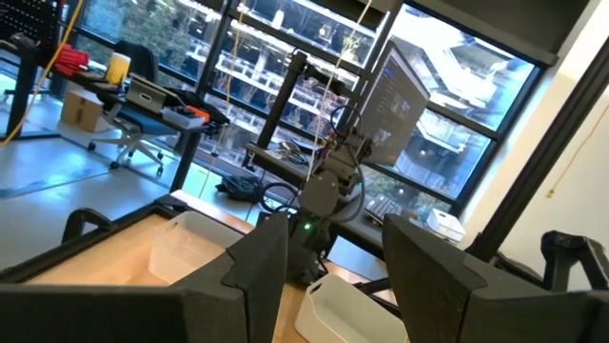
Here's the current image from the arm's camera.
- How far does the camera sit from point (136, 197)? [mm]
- Close to 2596 mm.
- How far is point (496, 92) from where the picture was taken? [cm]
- Somewhere near 327.9 cm.
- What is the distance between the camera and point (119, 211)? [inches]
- It's 91.2 in away.
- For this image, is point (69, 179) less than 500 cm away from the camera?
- yes
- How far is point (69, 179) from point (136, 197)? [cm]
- approx 49.8 cm
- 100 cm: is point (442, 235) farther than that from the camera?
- yes
